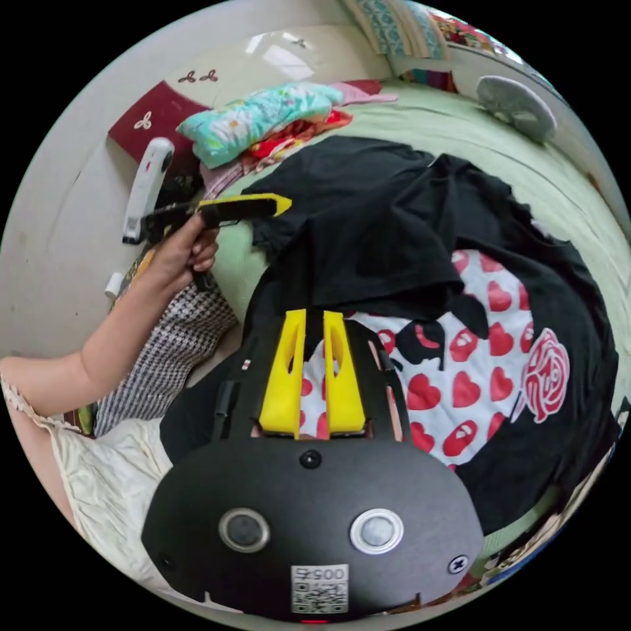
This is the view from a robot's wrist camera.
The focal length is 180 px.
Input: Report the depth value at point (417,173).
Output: ~210 millimeters.
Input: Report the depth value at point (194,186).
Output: ~488 millimeters.
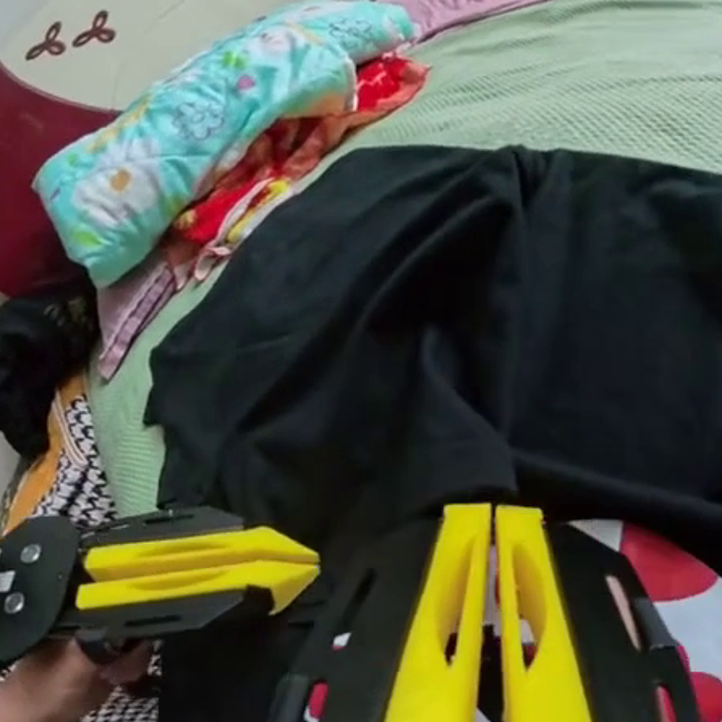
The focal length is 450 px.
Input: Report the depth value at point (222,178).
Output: ~564 millimeters.
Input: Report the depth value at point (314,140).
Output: ~569 millimeters.
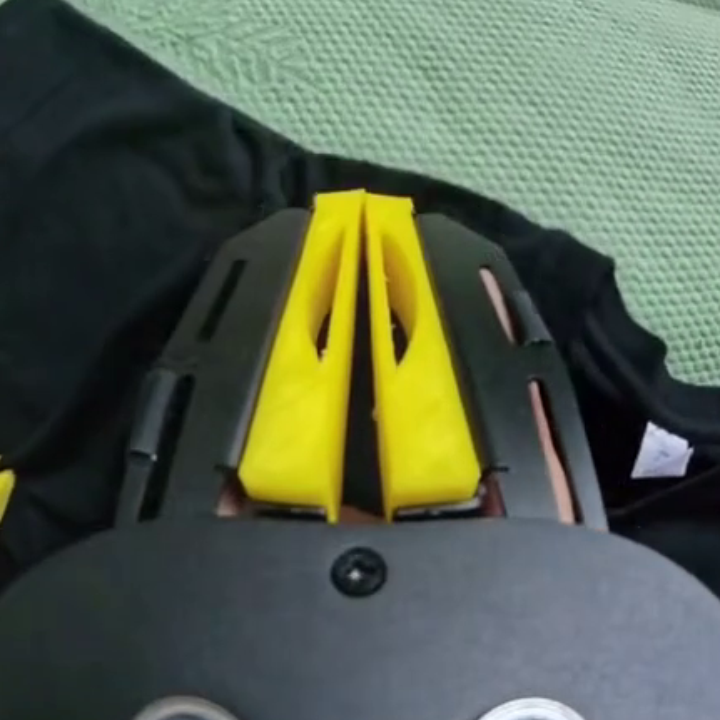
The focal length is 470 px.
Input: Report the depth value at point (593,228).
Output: ~204 millimeters.
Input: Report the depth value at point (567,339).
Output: ~190 millimeters.
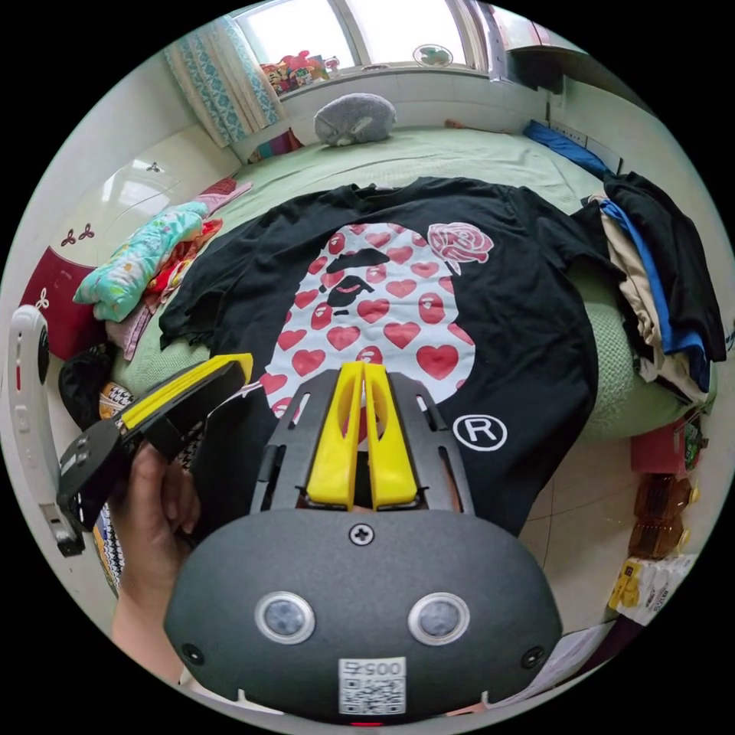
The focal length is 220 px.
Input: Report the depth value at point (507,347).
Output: ~187 millimeters.
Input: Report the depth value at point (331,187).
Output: ~409 millimeters.
